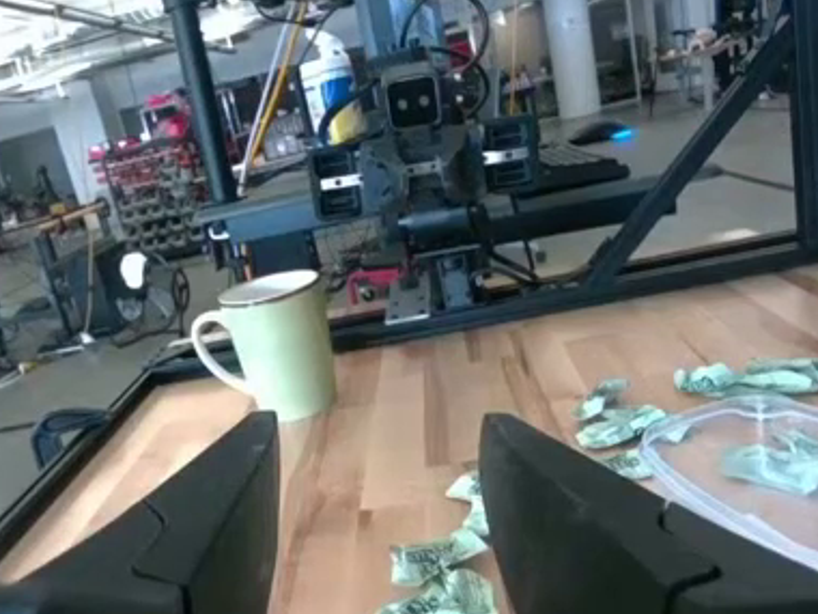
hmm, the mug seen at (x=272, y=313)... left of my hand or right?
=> That's left.
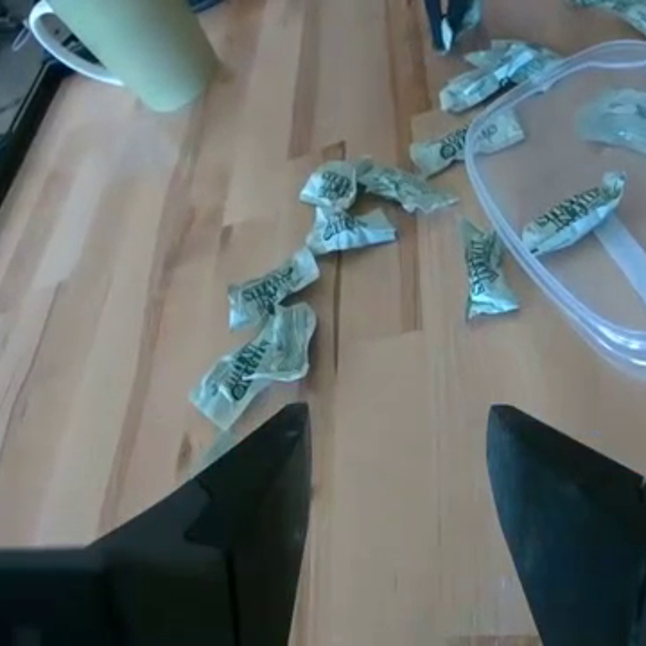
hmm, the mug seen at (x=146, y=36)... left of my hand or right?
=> That's left.
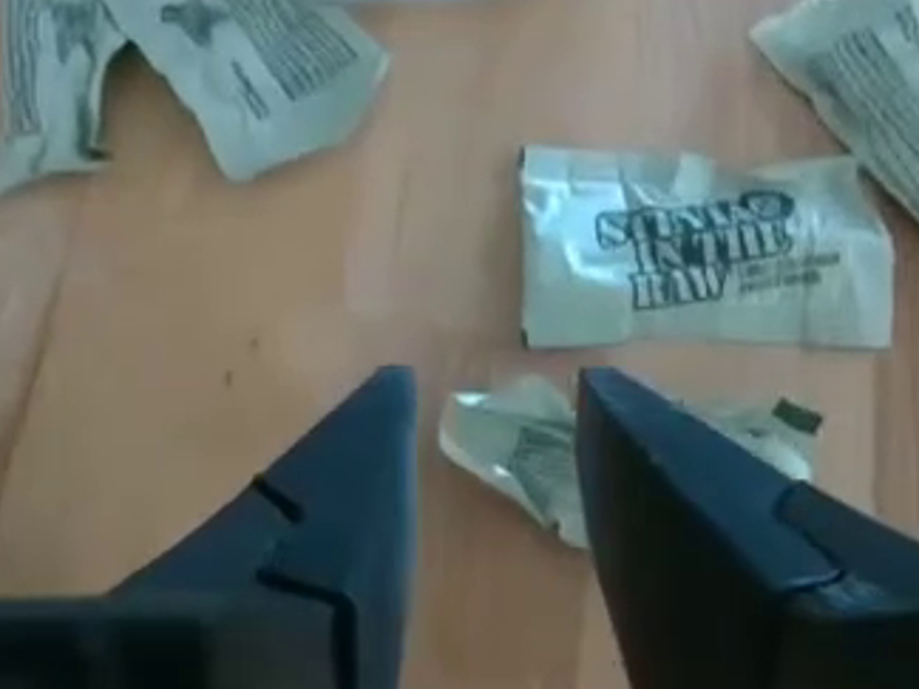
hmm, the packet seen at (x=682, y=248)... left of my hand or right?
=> That's right.
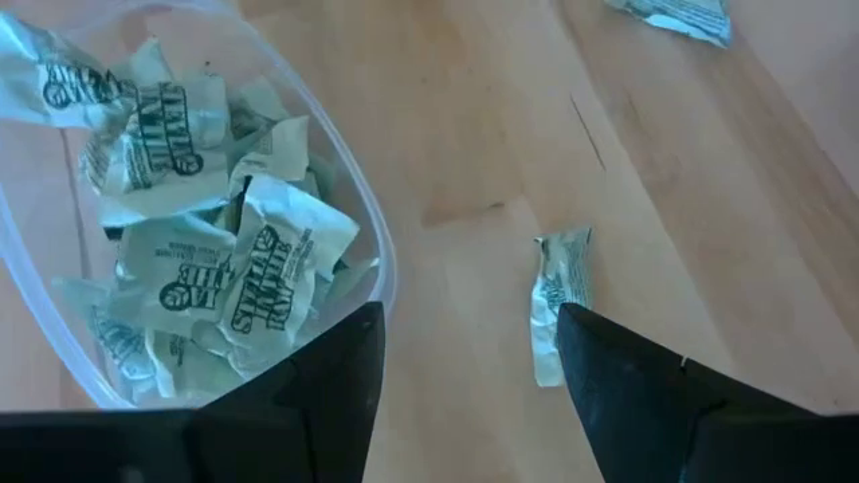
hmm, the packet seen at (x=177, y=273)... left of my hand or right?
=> That's left.
